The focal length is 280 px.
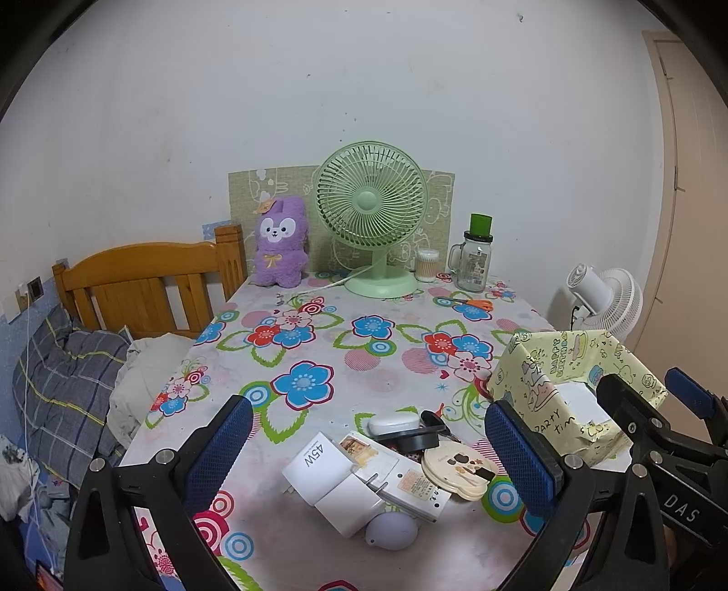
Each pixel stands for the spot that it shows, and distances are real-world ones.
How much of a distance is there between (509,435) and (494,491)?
20.2 centimetres

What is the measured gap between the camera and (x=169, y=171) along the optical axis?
56.2 cm

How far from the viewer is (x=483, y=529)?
18.2cm

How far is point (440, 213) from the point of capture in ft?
2.284

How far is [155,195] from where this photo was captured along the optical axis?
58.7 cm

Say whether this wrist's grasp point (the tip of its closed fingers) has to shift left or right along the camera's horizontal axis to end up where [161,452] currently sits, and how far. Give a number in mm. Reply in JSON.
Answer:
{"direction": "left", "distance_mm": 64}

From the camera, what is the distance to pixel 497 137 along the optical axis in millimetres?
591

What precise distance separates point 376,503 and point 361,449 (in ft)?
0.213

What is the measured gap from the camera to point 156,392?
39.3 centimetres

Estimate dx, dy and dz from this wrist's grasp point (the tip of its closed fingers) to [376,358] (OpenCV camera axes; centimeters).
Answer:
(1.5, 2.6, 28.3)

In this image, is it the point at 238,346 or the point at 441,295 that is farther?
the point at 441,295

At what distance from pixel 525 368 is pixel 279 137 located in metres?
0.709

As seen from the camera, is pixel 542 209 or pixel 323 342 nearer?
pixel 323 342

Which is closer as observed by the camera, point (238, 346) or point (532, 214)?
point (238, 346)

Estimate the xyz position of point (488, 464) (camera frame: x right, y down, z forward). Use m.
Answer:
(0.122, 0.148, 0.236)

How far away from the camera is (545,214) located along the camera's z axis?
69.7 cm

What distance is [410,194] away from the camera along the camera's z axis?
46.2cm

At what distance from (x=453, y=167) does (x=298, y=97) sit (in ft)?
1.454

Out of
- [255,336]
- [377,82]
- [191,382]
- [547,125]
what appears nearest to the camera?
[191,382]

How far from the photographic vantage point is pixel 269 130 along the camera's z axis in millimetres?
557

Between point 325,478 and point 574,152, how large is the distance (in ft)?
3.419

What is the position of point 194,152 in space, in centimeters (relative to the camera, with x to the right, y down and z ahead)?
(-46.6, -44.8, 55.2)

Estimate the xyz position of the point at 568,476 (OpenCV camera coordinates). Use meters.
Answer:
(0.058, 0.045, 0.055)

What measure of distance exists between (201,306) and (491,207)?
0.889 meters

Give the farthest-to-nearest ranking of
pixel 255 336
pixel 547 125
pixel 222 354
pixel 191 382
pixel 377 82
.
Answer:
pixel 547 125 > pixel 377 82 > pixel 255 336 > pixel 222 354 > pixel 191 382

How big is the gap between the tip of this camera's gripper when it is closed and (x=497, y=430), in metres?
0.063

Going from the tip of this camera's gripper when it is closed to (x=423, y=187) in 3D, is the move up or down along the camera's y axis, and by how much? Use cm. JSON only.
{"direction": "up", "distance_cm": 27.3}
